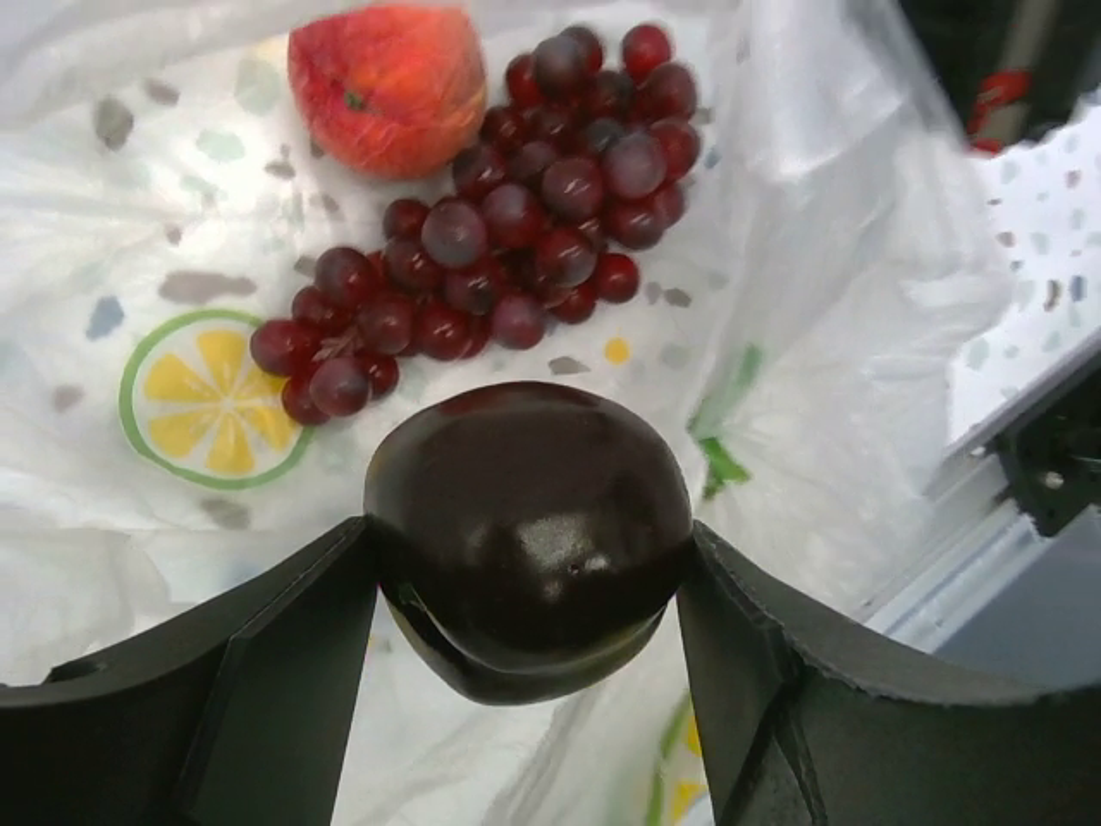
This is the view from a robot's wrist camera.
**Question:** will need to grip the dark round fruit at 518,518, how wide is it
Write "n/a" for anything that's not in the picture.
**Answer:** around 61 mm

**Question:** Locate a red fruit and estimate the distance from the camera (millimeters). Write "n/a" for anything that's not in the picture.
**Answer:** 387,88, 205 mm

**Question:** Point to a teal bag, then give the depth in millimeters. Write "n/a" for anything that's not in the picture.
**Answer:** n/a

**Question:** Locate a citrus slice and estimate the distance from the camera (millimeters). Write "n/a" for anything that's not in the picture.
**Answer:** 209,396, 238 mm

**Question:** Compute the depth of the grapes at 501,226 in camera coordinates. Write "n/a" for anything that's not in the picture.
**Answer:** around 230 mm

